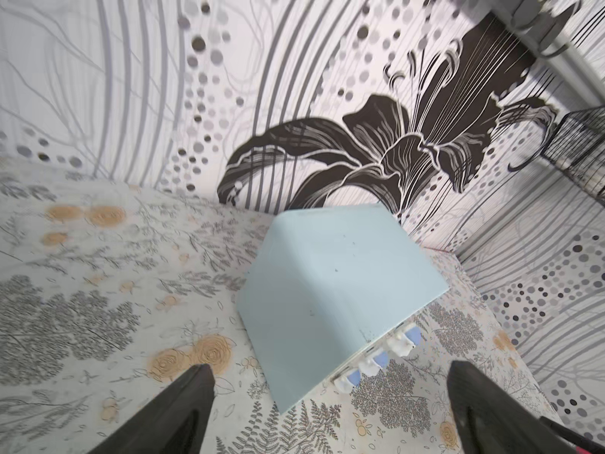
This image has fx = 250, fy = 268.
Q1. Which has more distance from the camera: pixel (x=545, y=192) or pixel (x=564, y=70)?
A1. pixel (x=545, y=192)

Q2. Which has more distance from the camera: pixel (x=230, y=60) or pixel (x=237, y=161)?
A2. pixel (x=237, y=161)

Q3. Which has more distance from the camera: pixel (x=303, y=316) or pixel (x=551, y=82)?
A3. pixel (x=551, y=82)

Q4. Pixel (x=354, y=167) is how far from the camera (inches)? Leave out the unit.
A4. 18.3

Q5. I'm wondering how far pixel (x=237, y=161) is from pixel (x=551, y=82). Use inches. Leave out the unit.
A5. 21.8

